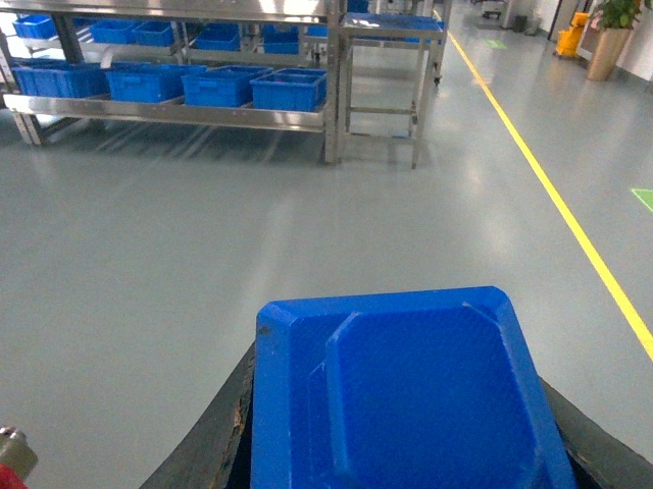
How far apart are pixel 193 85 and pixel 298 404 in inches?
99.75

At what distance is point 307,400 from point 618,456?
0.051 meters

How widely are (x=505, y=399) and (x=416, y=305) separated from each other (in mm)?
20

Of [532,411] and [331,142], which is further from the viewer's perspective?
[331,142]

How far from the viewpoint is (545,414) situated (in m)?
0.066

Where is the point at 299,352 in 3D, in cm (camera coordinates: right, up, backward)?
(-0.6, -1.6, -6.7)

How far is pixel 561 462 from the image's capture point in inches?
2.48

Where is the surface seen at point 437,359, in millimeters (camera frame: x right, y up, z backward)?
(17, -17, -67)

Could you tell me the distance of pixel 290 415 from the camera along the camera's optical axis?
6.3 cm

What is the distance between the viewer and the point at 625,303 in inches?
63.27

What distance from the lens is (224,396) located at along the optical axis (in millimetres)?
72

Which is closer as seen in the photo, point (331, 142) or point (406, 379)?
point (406, 379)

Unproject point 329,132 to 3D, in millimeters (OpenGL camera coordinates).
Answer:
(-37, 723, -2434)

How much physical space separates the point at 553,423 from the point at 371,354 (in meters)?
0.032

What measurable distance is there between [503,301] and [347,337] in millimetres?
29

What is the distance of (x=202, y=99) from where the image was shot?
2.312 metres

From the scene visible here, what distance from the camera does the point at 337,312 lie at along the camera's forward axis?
0.069 m

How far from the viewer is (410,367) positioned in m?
0.066

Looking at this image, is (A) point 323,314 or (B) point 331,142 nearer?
(A) point 323,314

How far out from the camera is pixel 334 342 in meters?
0.066
